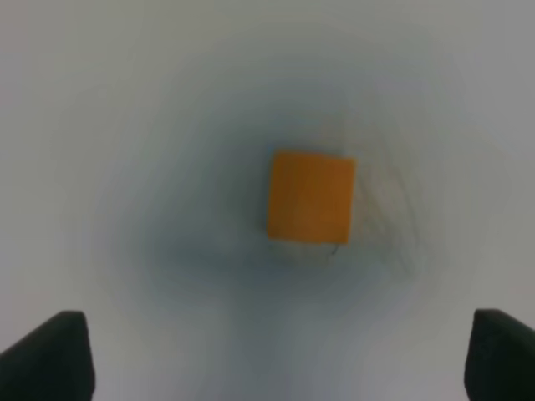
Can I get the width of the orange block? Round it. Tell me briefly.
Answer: Maybe 4 cm.
